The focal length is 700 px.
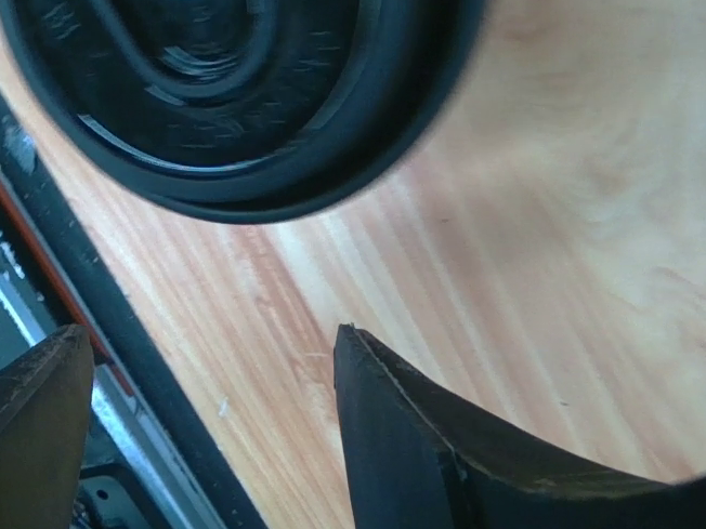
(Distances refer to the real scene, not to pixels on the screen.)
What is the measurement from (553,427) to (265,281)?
0.362ft

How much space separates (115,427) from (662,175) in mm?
232

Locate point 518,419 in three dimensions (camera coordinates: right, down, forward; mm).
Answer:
(55, 54, 257)

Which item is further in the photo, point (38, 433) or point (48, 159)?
point (48, 159)

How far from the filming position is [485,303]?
0.783ft

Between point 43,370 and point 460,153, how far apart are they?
0.478ft

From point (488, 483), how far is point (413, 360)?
0.183m

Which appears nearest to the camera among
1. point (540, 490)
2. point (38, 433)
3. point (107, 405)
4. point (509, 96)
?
point (540, 490)

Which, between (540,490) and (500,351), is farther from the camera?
(500,351)

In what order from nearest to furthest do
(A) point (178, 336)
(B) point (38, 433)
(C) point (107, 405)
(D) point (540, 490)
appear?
(D) point (540, 490)
(B) point (38, 433)
(A) point (178, 336)
(C) point (107, 405)

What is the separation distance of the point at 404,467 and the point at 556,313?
15.1 cm

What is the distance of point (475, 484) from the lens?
0.073m

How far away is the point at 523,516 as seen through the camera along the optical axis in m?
0.061

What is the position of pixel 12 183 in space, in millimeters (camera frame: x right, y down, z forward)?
(-135, -32, 258)

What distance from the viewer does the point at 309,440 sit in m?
0.282

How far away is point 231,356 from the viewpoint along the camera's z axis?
271mm

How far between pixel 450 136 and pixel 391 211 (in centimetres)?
3.0

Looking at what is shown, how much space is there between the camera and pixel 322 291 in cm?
24.9

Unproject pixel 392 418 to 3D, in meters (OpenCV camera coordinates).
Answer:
(0.005, 0.022, 0.101)

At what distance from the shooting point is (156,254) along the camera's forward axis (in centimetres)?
25.5

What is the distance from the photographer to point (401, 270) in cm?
23.9

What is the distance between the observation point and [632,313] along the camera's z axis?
0.758 ft
